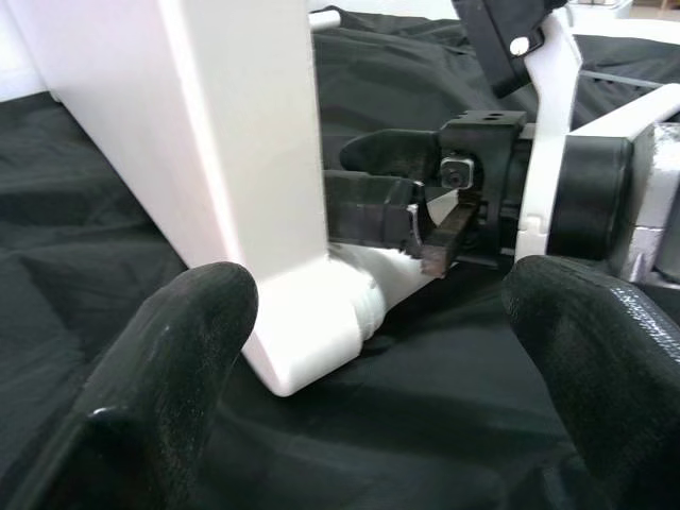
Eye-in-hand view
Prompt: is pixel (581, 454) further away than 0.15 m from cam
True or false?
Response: False.

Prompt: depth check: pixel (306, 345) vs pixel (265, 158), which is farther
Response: pixel (306, 345)

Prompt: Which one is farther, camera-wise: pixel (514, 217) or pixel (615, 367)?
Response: pixel (514, 217)

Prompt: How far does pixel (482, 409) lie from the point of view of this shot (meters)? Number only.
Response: 0.186

